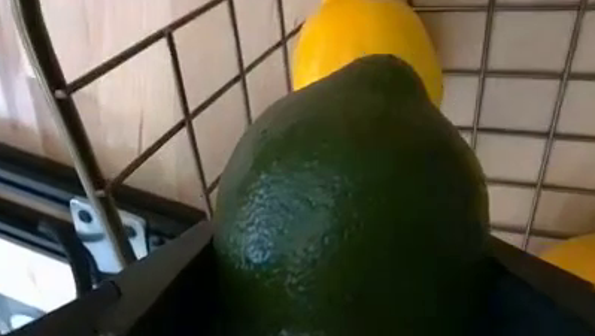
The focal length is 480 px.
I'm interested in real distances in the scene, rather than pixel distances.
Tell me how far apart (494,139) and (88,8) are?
196mm

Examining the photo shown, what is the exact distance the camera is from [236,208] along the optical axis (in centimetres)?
8.1

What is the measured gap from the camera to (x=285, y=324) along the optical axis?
0.249 ft

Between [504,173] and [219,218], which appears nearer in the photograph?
[219,218]

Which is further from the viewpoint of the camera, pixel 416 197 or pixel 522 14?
pixel 522 14

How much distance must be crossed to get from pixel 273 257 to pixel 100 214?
0.048 m

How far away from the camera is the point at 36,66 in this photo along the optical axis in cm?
8.8

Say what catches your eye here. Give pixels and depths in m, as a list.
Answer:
- dark green lime (352, 238): 0.074 m

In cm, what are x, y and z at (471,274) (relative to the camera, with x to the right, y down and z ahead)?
(2.8, 1.7, 7.8)

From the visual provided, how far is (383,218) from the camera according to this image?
0.074m

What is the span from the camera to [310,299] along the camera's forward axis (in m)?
0.074

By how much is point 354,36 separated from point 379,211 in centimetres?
9.0

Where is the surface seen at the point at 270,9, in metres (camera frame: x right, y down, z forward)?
(-0.012, -0.066, 0.202)

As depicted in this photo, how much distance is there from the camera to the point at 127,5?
0.220m

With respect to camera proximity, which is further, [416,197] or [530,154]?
[530,154]

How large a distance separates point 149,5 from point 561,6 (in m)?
0.167

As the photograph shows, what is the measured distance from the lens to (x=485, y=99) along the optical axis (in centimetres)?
19.8

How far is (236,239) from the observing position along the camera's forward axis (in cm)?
8.0
